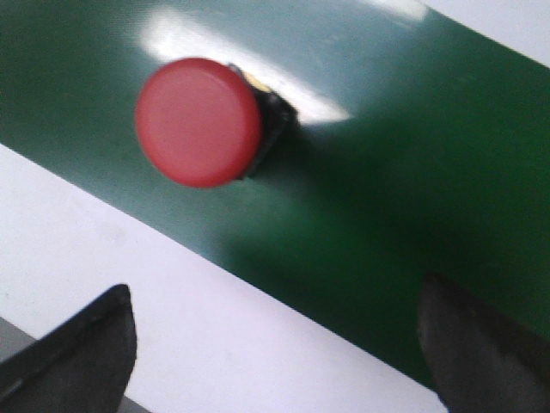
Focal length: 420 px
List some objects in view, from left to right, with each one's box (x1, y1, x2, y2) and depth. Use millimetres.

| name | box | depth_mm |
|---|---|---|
| dark green board | [0, 0, 550, 383] | 189 |
| red push button | [135, 59, 261, 188] | 117 |

